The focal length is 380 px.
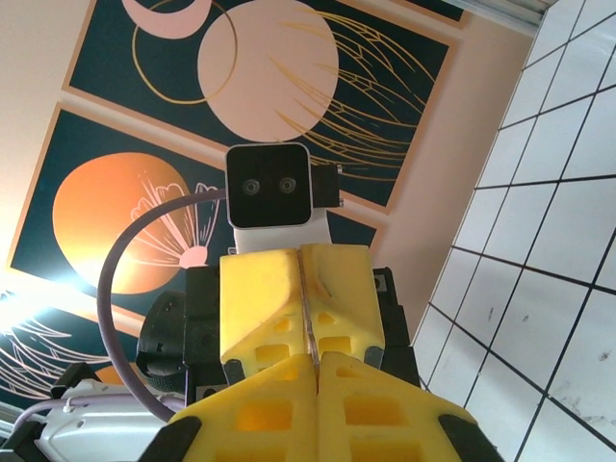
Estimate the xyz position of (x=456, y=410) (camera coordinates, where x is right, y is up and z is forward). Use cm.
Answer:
(2.5, -3.0, 6.4)

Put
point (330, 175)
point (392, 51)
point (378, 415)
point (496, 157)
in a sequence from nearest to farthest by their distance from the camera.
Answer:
point (378, 415) → point (330, 175) → point (496, 157) → point (392, 51)

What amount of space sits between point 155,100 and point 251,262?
2.180 ft

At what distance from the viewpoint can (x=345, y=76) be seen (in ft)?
2.199

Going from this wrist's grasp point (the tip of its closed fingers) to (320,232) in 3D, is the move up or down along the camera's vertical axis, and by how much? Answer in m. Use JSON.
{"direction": "up", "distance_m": 0.036}

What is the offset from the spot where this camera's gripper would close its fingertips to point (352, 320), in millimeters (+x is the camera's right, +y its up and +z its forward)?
(10, 11, 10)

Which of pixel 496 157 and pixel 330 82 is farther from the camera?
pixel 330 82

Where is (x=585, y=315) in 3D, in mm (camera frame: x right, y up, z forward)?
(231, -67, 312)

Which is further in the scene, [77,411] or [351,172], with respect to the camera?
[351,172]

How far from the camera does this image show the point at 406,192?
0.681 metres

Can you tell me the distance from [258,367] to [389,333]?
0.250ft

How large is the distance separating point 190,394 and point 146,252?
1.912 ft

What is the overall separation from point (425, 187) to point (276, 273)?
2.051ft

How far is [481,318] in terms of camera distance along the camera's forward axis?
459 millimetres

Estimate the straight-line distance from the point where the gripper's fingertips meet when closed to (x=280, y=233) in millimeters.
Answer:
106

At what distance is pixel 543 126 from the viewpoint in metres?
0.479

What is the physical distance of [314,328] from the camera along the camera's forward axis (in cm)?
10.3

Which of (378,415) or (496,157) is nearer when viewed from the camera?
(378,415)

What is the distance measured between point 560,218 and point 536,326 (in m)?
0.114

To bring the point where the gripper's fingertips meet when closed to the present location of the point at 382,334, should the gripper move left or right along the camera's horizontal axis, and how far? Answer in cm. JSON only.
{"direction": "right", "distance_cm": 2.0}

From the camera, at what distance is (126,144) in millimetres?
678

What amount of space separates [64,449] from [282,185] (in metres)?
0.301

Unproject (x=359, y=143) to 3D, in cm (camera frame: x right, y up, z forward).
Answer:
(9.3, 16.3, 68.0)

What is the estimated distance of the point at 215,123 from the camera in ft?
2.223

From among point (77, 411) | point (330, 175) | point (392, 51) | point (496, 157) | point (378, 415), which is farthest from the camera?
point (392, 51)

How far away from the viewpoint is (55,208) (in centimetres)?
68.6

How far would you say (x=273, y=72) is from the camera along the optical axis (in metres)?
0.670
